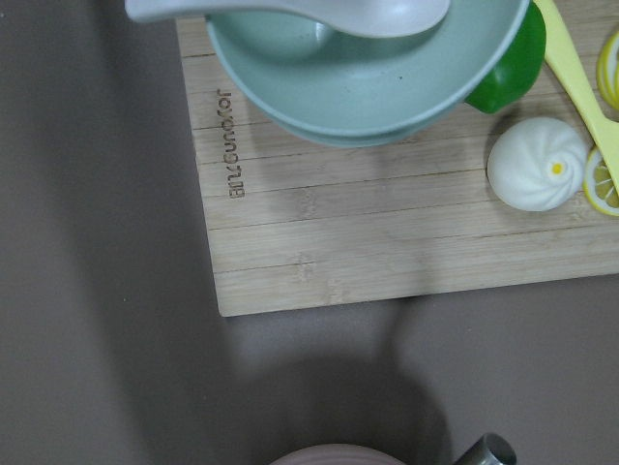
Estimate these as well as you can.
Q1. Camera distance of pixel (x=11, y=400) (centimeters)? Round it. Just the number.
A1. 34

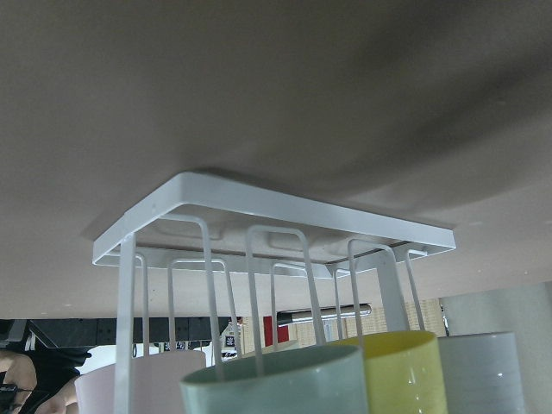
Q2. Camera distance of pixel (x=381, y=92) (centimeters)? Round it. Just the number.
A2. 13

